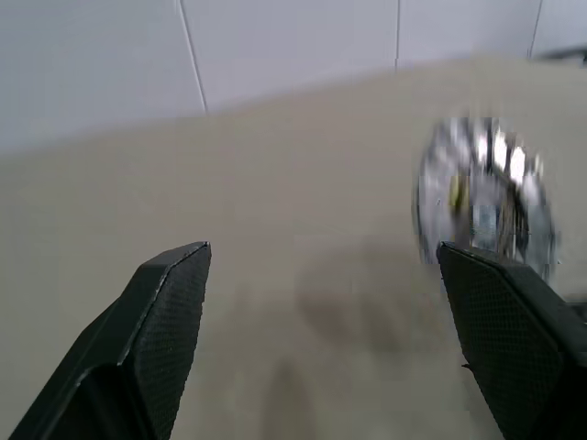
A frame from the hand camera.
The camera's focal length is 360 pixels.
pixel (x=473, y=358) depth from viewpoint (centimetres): 8.3
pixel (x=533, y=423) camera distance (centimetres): 6.3
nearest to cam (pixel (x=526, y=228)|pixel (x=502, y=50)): pixel (x=526, y=228)
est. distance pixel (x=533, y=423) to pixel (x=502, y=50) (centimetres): 96.4
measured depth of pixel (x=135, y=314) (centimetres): 6.3
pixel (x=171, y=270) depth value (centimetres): 7.5
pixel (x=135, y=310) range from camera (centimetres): 6.4
